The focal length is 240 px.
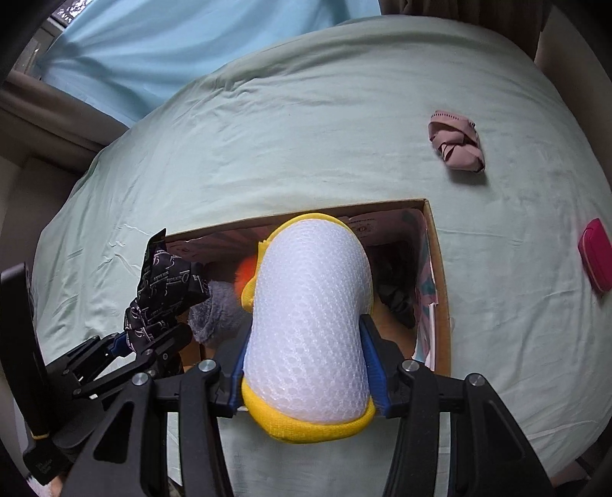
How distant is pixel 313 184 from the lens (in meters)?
0.305

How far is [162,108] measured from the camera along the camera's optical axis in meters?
0.528

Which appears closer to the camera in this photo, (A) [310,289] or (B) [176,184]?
(A) [310,289]

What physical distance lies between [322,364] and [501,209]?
0.297m

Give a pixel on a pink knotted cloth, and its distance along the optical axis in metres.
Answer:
(456,146), 0.223 metres

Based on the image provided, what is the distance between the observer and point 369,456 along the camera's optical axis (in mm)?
203

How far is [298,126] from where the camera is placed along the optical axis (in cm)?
33.5

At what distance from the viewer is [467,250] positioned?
0.225m

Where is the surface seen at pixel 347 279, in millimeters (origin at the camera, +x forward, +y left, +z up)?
(101, -18, -8)

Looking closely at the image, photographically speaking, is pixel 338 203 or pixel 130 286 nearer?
pixel 338 203

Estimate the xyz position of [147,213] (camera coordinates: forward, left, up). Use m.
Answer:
(0.421, 0.345, 0.101)

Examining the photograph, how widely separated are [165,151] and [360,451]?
687 millimetres

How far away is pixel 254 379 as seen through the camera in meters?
0.071

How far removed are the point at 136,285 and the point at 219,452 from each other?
47.1cm

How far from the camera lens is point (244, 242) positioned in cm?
25.0

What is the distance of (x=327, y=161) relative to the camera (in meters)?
0.305

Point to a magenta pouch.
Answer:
(597,260)

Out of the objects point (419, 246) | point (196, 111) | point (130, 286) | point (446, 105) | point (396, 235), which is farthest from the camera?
point (196, 111)

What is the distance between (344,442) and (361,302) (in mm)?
230
